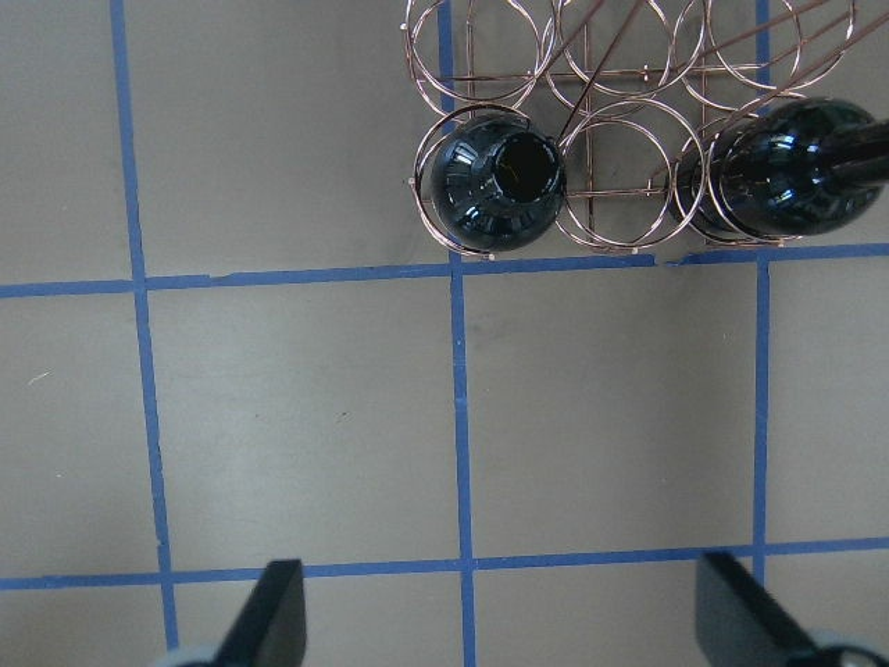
<question>you're the gripper. is the bottle at (497, 173) less than 0.063m from your fingertips? Yes or no?</question>
<answer>No.</answer>
